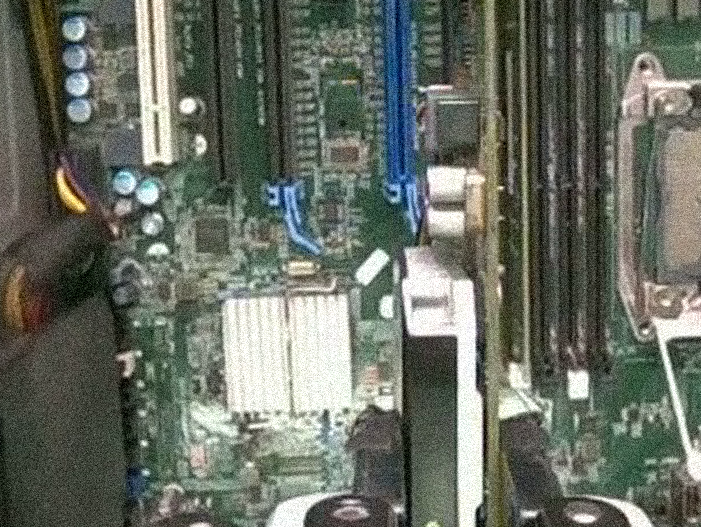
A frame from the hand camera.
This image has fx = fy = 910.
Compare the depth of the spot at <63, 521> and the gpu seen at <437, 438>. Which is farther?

spot at <63, 521>

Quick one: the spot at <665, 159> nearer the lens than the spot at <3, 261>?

No.

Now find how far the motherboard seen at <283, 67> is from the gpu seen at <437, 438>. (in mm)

195

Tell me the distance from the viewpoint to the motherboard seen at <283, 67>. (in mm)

306

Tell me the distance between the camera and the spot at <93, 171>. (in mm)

307

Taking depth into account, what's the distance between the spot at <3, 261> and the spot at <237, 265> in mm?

88

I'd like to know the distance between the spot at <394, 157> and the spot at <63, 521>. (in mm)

151

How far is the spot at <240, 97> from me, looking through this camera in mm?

313

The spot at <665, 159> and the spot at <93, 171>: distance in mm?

199

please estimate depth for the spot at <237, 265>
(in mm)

326

